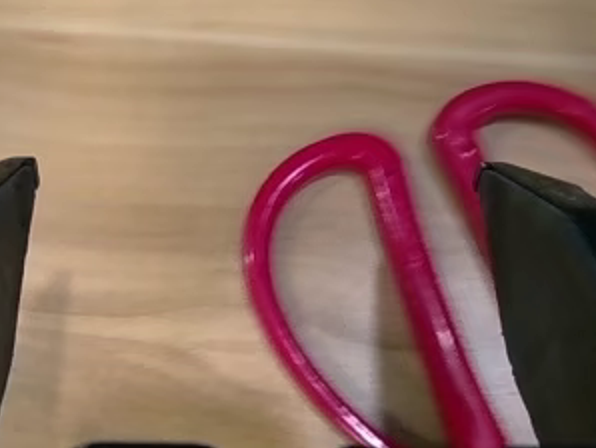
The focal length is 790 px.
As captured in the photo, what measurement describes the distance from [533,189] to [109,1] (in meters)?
0.138

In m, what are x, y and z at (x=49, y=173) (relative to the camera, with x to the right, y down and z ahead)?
(-0.064, -0.013, 0.195)

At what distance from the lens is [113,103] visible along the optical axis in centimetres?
20.0

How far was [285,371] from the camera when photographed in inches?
7.12

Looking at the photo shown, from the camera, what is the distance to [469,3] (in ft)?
0.669

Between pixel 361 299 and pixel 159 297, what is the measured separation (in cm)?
4.7

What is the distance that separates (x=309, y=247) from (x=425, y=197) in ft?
0.098

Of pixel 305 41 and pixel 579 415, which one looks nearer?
pixel 579 415

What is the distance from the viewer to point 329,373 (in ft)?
0.593

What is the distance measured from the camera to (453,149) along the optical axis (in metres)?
0.189

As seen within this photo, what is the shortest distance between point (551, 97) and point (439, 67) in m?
0.027

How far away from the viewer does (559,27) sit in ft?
0.661

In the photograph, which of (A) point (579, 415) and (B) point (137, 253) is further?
(B) point (137, 253)

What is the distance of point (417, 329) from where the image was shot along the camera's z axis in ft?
0.587

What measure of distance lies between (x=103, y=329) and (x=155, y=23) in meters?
0.082

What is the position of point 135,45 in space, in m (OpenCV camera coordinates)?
(-0.044, -0.048, 0.204)

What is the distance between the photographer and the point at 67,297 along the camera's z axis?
0.612 feet

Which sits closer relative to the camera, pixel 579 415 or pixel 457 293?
pixel 579 415

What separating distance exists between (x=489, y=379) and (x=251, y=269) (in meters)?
0.057

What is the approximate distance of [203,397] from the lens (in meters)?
0.180

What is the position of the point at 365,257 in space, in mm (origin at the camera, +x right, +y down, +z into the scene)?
(15, 7, 187)
